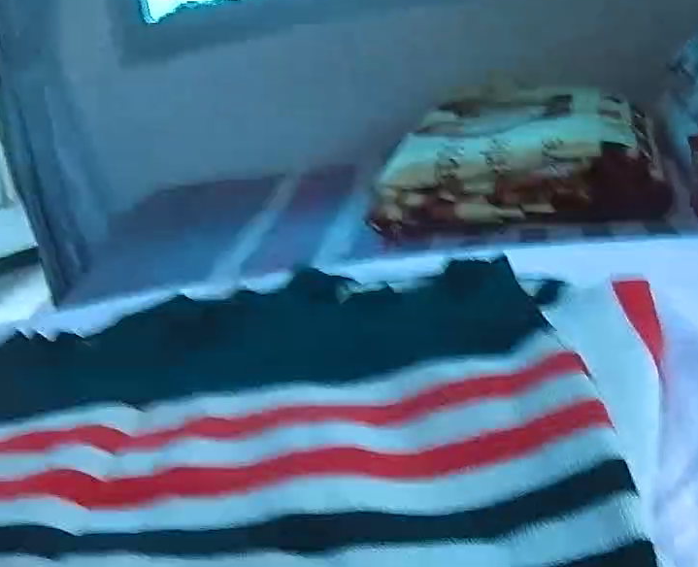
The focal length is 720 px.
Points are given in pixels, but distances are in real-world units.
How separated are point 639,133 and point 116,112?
1.36m

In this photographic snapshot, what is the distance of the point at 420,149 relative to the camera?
1.35m

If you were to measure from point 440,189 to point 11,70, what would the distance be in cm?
124.9

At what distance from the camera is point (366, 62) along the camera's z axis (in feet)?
5.89

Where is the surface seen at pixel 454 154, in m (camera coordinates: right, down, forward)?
(0.175, -0.227, 1.246)

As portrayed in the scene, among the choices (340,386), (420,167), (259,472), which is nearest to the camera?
(259,472)

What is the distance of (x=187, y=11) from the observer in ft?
6.04

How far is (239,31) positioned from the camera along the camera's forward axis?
1.81 meters

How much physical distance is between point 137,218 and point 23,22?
65.5 centimetres

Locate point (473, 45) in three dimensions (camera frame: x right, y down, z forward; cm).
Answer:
(28.0, -60.7, 173.7)

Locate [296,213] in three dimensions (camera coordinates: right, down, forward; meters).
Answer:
(-0.114, -0.152, 1.552)

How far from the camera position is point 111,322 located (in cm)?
47.3

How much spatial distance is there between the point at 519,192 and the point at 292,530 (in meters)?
1.02

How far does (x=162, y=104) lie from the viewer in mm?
1896

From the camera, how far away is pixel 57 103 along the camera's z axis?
6.057 ft

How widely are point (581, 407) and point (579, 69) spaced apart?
163.6 centimetres

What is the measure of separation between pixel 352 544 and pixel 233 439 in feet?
0.30

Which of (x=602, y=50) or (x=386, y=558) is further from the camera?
(x=602, y=50)

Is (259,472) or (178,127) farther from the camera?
(178,127)

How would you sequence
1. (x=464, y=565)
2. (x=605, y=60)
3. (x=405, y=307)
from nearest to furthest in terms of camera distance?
(x=464, y=565) < (x=405, y=307) < (x=605, y=60)

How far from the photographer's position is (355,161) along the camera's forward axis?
1.83m

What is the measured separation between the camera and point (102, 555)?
261 millimetres

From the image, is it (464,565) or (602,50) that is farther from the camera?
(602,50)
